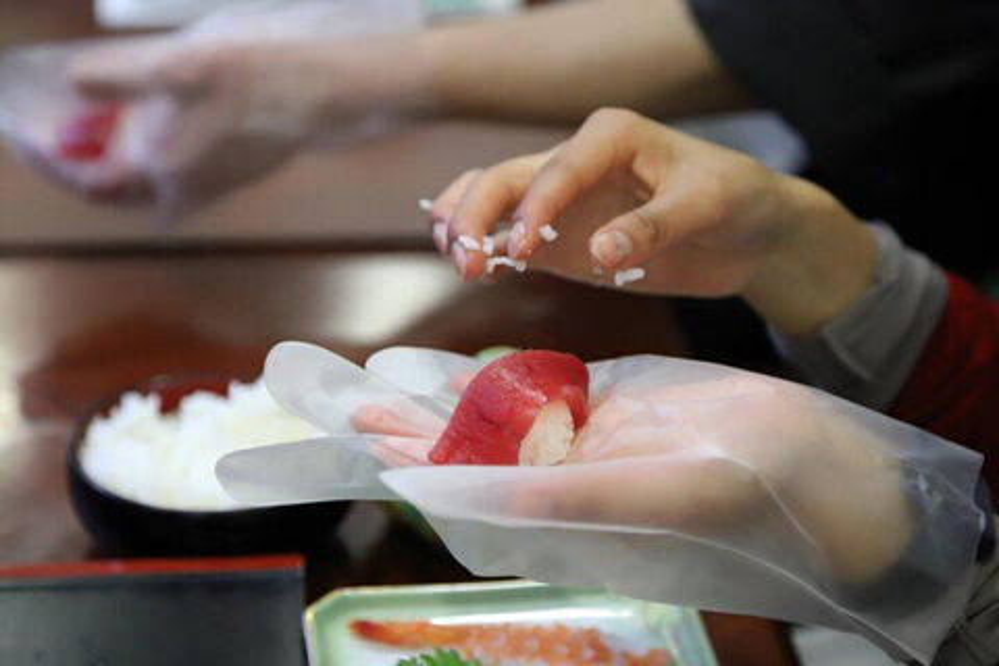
**Question:** Quick one: depth of the black bowl at (190,523) (cm)?
**Answer:** 69.8 cm.

**Question:** real length of the black bowl at (190,523) (cm)?
**Answer:** 10.5 cm.

**Question:** How much is the distance from the white rice in bowl at (182,444) to the black bowl at (190,523) (cm)?
**Answer:** 6.1 cm.

**Question:** What's the depth of the white rice in bowl at (182,444) in this frame (cm)?
**Answer:** 75.0 cm.

**Question:** Let me know the depth of the red tuna slice at (517,411). (Unit: cm)
**Answer:** 61.5 cm.

